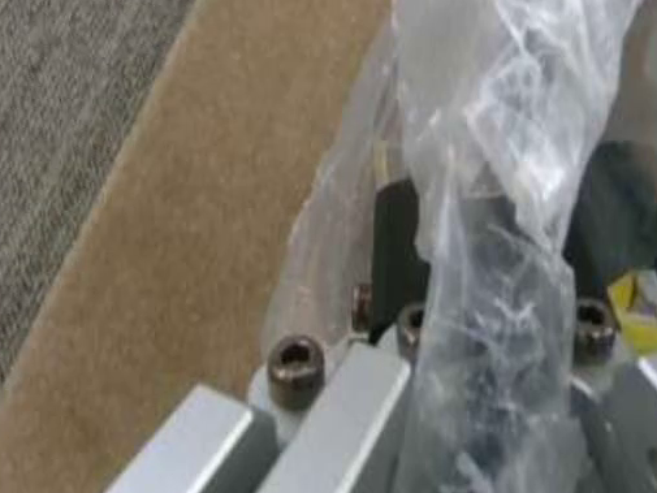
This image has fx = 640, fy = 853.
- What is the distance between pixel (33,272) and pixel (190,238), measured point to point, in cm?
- 10.1 cm
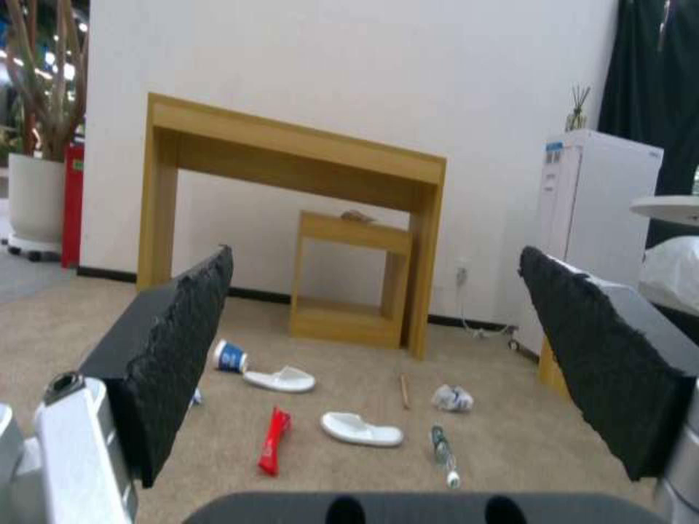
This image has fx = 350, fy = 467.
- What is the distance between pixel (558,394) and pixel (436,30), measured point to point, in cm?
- 177.2 cm
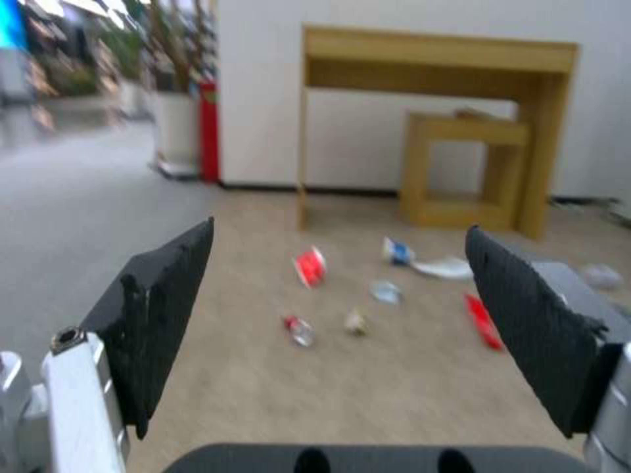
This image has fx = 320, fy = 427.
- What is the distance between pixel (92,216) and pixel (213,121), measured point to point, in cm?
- 89.4 cm
